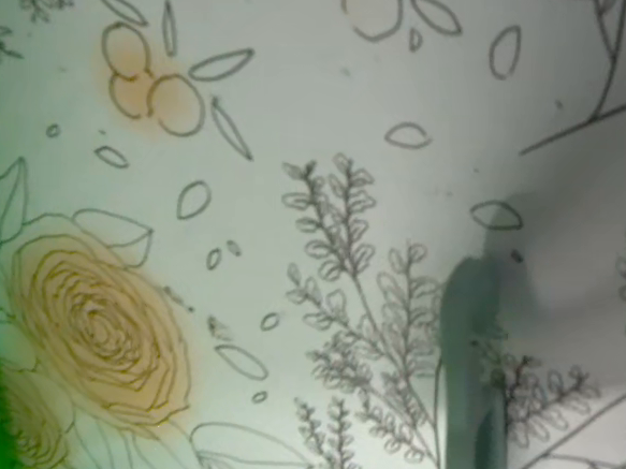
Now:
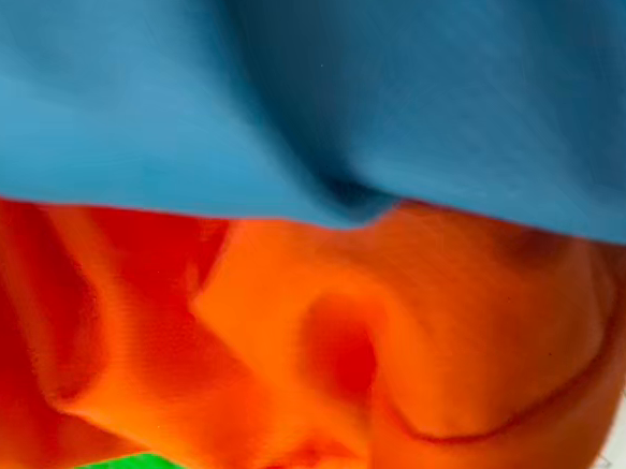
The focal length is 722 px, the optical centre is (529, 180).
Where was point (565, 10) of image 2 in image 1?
out of view
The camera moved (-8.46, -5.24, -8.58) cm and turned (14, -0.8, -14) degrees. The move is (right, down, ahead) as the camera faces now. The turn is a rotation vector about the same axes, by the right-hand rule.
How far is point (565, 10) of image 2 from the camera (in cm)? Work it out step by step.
Same point in image 1: out of view, so can't triangulate
Estimated depth ≈ 7.0 cm
